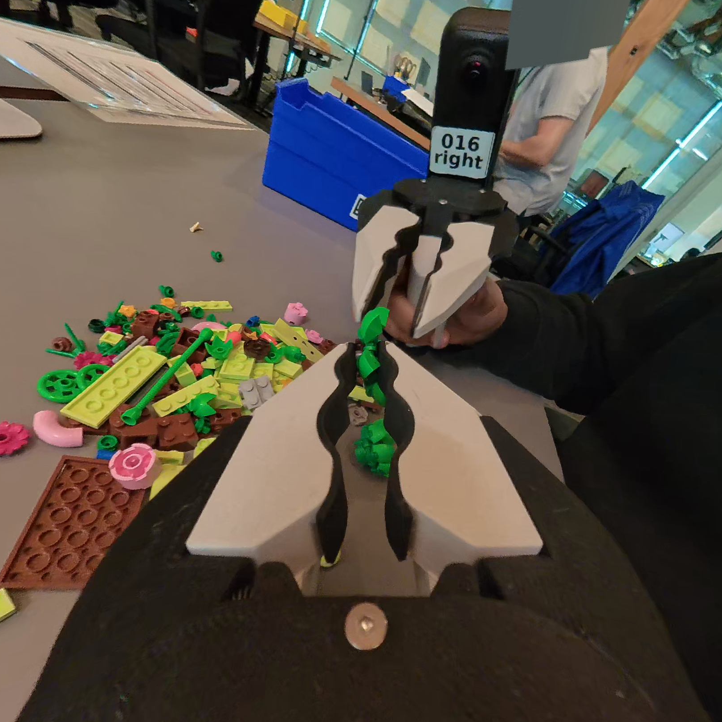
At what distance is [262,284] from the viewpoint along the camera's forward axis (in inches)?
12.11

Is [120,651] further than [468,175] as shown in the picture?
No

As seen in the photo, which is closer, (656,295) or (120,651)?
(120,651)

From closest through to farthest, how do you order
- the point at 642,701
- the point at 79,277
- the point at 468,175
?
the point at 642,701 → the point at 79,277 → the point at 468,175

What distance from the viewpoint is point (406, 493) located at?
7.2cm

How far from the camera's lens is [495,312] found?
0.942 ft

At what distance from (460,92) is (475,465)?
0.731 feet

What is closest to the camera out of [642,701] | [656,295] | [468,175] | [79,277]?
[642,701]

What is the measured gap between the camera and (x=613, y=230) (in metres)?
1.738

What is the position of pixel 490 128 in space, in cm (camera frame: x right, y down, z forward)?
(7.8, -13.8, 22.1)

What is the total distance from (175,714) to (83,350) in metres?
0.190

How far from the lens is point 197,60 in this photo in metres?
1.805

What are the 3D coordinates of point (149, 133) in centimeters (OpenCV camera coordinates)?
(-23.3, -24.9, 42.1)

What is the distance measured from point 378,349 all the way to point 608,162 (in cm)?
661.2

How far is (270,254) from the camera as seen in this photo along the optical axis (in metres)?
0.351

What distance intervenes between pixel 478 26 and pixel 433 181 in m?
0.078

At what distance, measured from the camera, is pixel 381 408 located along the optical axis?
0.829 feet

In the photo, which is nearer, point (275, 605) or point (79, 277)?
point (275, 605)

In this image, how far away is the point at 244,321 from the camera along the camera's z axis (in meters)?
0.263

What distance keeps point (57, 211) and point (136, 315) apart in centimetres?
11.1

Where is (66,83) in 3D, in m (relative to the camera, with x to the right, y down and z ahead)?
(-0.313, -0.295, 0.413)

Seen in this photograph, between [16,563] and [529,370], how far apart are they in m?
0.406

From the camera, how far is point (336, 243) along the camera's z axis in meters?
0.444
